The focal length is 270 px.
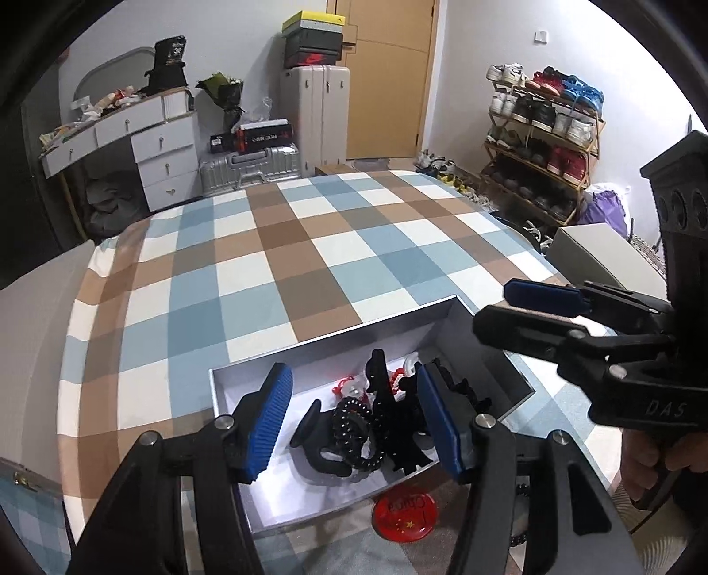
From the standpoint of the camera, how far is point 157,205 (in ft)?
3.64

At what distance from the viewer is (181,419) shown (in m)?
0.17

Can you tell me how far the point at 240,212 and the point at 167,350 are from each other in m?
0.27

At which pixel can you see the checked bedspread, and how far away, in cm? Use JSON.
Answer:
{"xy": [275, 248], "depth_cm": 33.0}

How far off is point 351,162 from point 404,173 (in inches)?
61.31

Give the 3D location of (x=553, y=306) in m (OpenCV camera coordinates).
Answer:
(0.124, 0.003, 0.137)

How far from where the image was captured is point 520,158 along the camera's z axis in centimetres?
110.0

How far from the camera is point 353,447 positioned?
143 mm

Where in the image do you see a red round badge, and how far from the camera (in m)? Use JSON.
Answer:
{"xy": [405, 515], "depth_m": 0.134}

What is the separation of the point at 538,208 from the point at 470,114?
97.6 cm

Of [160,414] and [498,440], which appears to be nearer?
[498,440]

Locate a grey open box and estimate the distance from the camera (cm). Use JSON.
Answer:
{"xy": [336, 336], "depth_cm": 16.7}

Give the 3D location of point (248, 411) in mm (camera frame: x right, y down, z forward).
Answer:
(-34, 35, 78)

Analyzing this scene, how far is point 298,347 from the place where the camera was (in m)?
0.16

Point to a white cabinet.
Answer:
(593,257)

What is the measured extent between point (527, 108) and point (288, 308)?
4.747 feet

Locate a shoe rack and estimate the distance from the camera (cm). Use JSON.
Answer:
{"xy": [540, 146], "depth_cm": 99.7}

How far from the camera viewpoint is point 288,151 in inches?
41.15

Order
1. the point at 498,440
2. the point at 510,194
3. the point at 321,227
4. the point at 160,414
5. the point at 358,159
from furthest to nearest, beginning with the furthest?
the point at 358,159, the point at 510,194, the point at 321,227, the point at 160,414, the point at 498,440

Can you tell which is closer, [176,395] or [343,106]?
[176,395]

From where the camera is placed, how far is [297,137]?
1.22 metres

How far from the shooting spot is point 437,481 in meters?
0.16

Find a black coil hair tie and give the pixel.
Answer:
(350,425)
